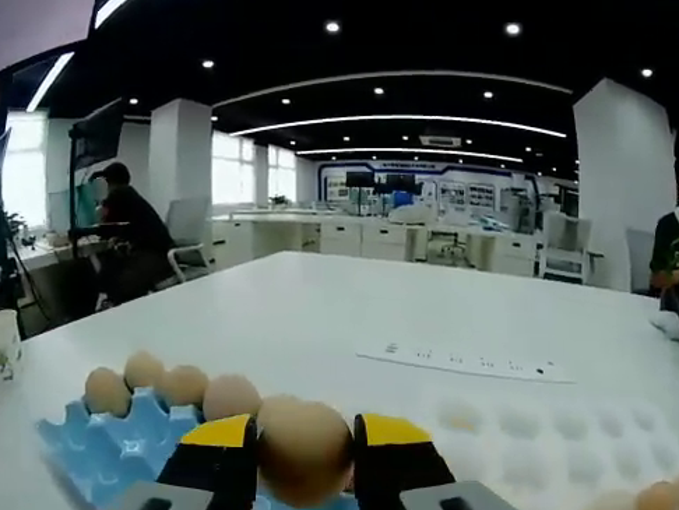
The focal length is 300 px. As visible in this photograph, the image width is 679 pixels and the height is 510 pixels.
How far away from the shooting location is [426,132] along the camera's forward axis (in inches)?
225.39

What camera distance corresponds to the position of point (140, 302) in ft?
1.554

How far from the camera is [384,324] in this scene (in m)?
0.441

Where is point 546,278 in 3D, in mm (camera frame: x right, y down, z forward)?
(1812, 158, 2094)

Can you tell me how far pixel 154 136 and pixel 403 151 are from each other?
475.4 centimetres

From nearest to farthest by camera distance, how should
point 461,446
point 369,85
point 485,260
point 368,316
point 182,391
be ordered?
point 461,446
point 182,391
point 368,316
point 485,260
point 369,85

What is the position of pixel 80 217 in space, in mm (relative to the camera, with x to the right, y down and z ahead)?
(-1340, -239, 1096)

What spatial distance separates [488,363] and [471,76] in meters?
3.954

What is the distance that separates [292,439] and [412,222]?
108.13 inches

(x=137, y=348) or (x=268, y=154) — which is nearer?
(x=137, y=348)

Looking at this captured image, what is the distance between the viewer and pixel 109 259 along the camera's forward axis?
1555mm

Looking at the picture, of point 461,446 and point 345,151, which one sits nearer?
point 461,446

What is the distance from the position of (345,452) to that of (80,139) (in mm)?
1947

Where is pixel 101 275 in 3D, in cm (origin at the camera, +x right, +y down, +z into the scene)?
(-155.5, 10.5, 147.4)

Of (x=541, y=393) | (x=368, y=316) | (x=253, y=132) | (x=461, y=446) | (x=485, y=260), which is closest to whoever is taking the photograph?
(x=461, y=446)

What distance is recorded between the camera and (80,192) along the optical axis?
108.0 cm

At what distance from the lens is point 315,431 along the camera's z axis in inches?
3.55

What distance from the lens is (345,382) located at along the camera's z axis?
0.285 m

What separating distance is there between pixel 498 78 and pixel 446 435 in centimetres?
416.8

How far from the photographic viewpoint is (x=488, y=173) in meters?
5.653

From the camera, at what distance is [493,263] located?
7.593 ft

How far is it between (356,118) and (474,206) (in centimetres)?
300.2

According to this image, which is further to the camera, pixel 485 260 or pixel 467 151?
pixel 467 151
